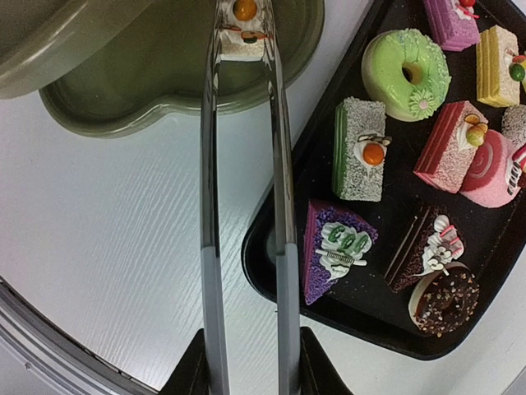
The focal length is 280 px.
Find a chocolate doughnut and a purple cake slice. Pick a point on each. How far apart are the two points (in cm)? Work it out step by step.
Chocolate doughnut: at (442, 302), depth ≈ 18.7 cm
Purple cake slice: at (339, 236), depth ≈ 17.5 cm
Difference across the image ≈ 11.7 cm
Depth difference = 18.7 − 17.5 = 1.2 cm
Total distance = √(difference across the image² + depth difference²) = √(11.7² + 1.2²) = 11.8 cm
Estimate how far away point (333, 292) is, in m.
0.221
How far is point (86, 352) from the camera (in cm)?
25.3
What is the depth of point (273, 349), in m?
0.236
